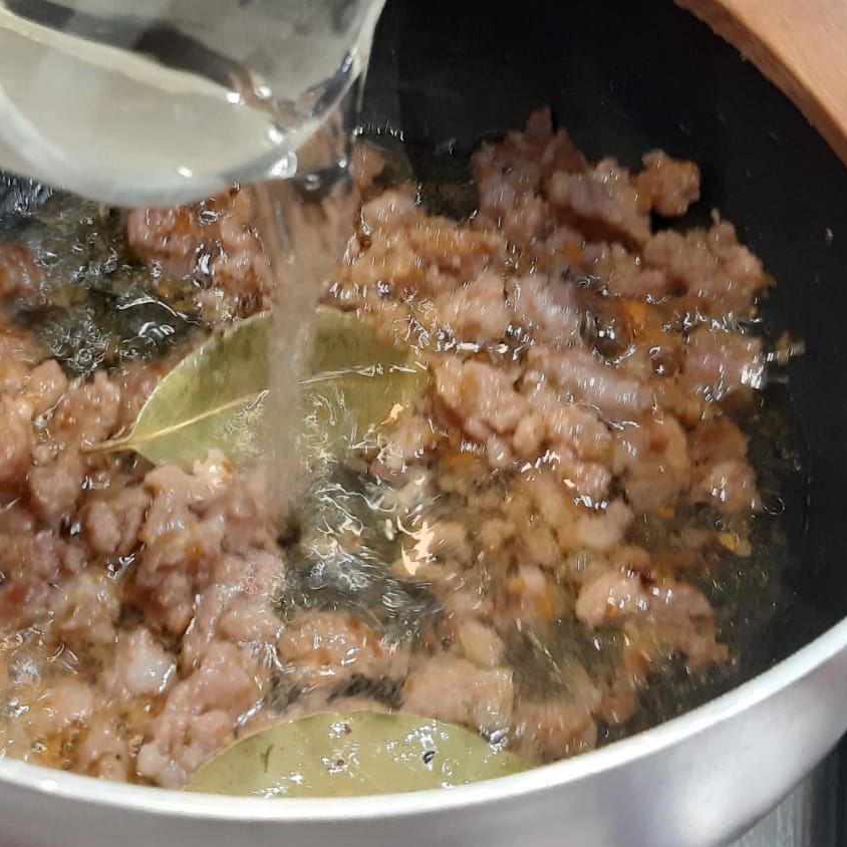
please estimate depth for the bay leaf at (352, 759)
A) 13.6in
B) 28.6in
=> A
